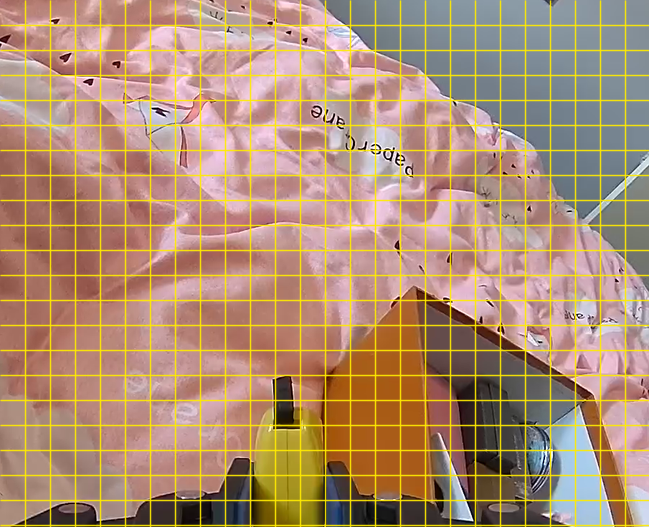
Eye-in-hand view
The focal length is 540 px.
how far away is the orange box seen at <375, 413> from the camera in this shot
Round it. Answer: Roughly 32 cm.
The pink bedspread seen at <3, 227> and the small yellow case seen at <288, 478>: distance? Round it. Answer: Roughly 24 cm.
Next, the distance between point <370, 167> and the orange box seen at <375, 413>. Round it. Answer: Roughly 41 cm.
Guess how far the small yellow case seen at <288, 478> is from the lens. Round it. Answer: Roughly 12 cm.
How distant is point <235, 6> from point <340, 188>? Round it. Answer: Roughly 48 cm.
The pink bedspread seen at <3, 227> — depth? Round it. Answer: Roughly 27 cm.
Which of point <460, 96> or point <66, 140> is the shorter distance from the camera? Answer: Point <66, 140>.
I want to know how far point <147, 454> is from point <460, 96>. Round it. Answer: Roughly 205 cm.
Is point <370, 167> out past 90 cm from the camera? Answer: No.
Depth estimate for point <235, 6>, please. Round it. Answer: Roughly 85 cm.
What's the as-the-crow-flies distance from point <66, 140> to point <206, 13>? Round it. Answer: Roughly 48 cm.
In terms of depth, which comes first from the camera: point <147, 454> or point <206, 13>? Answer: Point <147, 454>.
